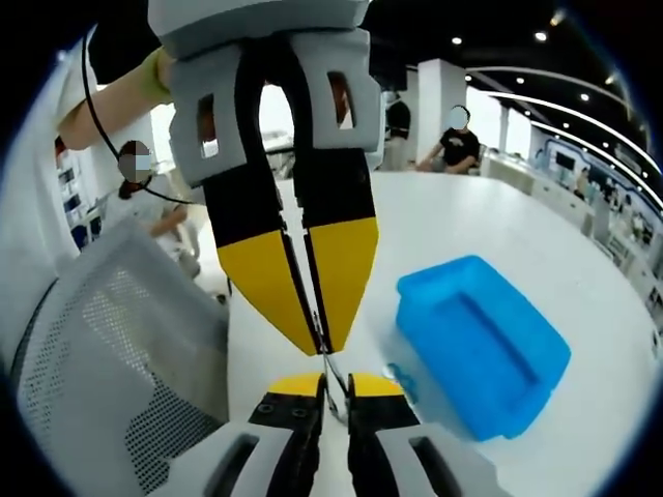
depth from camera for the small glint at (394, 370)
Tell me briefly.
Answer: Maybe 6.9 inches.
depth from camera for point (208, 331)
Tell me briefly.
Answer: Maybe 7.9 inches.
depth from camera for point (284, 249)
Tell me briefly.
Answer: Maybe 2.4 inches.
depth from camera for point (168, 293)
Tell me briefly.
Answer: Maybe 6.7 inches.
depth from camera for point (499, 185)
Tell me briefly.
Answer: Maybe 29.9 inches.
